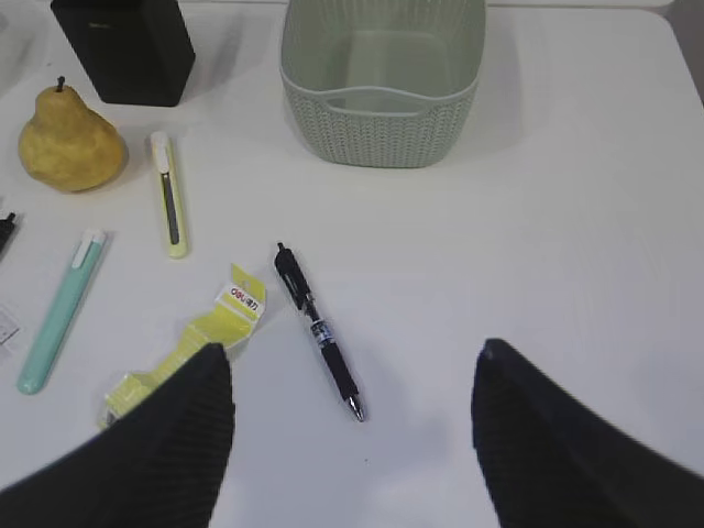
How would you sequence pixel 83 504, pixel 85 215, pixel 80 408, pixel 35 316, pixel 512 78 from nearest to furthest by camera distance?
1. pixel 83 504
2. pixel 80 408
3. pixel 35 316
4. pixel 85 215
5. pixel 512 78

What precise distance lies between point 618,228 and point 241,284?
288 millimetres

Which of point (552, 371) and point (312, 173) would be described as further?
point (312, 173)

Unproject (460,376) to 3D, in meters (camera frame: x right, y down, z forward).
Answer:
(0.071, 0.089, 0.362)

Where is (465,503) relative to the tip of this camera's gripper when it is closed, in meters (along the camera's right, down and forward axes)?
(0.067, 0.128, 0.201)

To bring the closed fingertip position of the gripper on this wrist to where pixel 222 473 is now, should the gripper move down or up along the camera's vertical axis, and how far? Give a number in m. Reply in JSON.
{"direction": "down", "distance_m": 0.022}

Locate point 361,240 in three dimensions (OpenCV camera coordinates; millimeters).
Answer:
(5, -3, 419)

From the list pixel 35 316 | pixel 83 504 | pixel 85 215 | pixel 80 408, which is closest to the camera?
pixel 83 504

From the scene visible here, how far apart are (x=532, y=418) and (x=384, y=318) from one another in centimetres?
30.0

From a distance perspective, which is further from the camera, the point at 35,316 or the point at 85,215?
the point at 85,215

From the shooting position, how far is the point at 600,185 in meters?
0.439

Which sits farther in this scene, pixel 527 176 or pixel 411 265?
pixel 527 176

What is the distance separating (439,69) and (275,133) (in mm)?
170

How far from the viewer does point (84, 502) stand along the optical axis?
0.064 m

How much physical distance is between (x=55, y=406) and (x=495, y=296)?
12.19 inches

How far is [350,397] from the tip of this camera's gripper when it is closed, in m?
0.238

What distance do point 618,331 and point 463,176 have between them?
0.166m

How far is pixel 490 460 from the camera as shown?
10.8cm

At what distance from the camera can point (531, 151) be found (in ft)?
1.510

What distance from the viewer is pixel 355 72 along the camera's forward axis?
51.8 centimetres

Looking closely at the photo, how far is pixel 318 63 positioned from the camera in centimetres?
50.8

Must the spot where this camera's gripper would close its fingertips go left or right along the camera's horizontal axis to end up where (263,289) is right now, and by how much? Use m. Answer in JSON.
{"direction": "left", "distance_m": 0.061}

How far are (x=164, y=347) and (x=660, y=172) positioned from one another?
0.409 m

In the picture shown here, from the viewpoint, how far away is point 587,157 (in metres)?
0.454

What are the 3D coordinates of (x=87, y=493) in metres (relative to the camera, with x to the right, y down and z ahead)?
(-0.033, 0.030, 0.066)

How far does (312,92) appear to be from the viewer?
37.5 cm

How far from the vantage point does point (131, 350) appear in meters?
0.379
